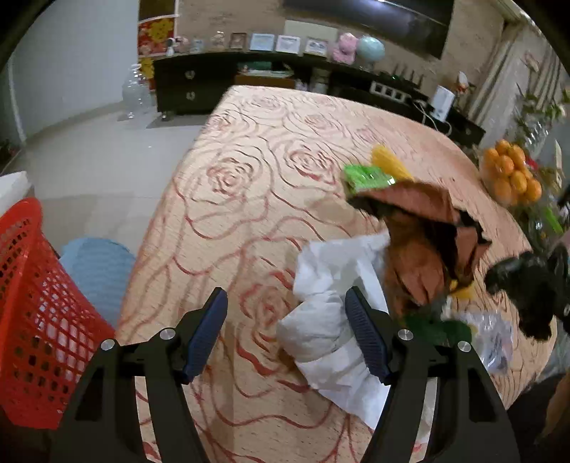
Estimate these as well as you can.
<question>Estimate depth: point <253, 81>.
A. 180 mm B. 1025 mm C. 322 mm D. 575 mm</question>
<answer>B</answer>
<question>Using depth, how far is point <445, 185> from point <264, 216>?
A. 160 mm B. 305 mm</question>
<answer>B</answer>
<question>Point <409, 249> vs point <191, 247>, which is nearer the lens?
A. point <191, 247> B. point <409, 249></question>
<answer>B</answer>
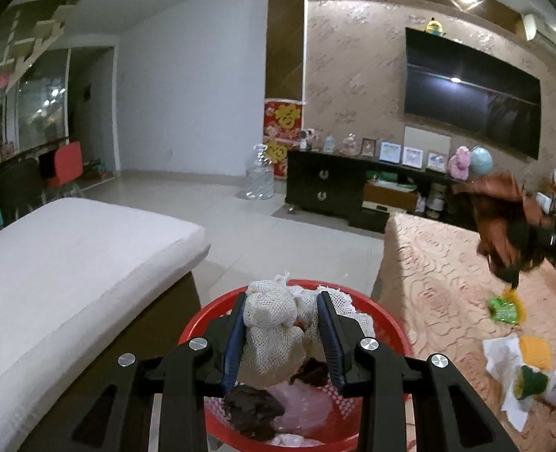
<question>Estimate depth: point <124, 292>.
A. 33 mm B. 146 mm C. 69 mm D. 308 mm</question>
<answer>D</answer>
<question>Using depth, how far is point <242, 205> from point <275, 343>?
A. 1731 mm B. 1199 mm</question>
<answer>A</answer>
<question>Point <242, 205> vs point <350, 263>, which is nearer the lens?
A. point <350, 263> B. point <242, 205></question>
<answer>A</answer>
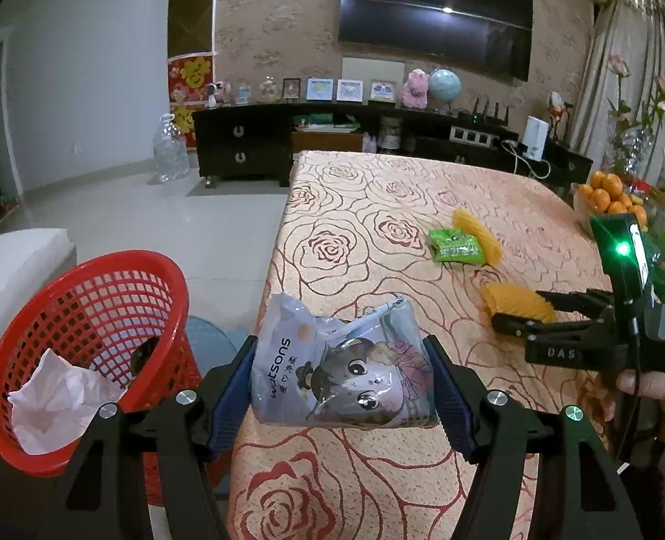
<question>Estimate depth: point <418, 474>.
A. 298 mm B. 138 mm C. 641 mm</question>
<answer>B</answer>
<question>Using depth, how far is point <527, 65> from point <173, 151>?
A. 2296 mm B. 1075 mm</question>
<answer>A</answer>
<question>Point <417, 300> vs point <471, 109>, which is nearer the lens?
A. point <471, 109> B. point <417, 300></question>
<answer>B</answer>
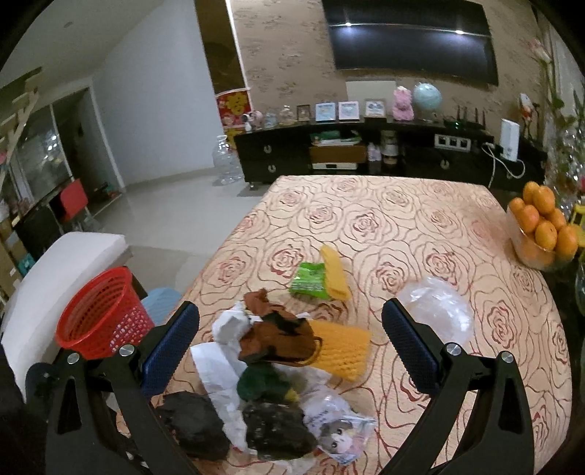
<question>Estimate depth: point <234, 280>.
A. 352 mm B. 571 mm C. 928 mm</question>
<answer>A</answer>
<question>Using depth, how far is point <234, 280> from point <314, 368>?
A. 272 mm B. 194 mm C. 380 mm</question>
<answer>B</answer>
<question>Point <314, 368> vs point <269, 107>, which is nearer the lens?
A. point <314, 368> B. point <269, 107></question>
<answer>A</answer>
